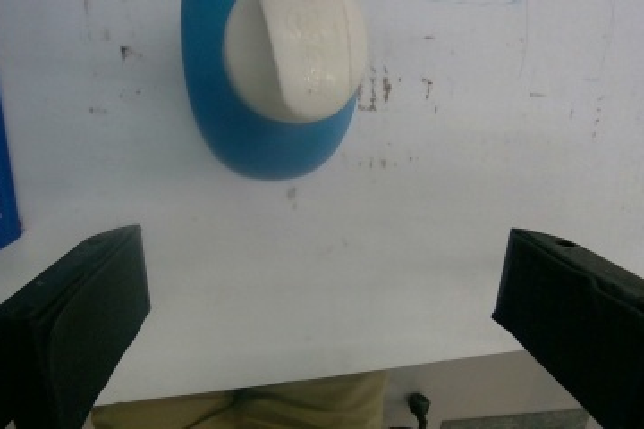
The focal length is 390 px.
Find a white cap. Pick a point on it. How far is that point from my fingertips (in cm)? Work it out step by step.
Where the fingertips would meet: at (315, 240), depth: about 11.4 cm
White cap: at (294, 40), depth: about 7.7 cm
Forward = object depth - fingertip depth = 7.7 - 11.4 = -3.7 cm
Right of the fingertips: about -0.7 cm
Down from the fingertips: about -4.2 cm
Total distance = sqrt(forward^2 + right^2 + down^2) = sqrt((-3.7)^2 + (-0.7)^2 + (-4.2)^2) = 5.6 cm
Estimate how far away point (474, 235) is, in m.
0.33
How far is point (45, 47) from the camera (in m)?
0.24
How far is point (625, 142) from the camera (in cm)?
33.9
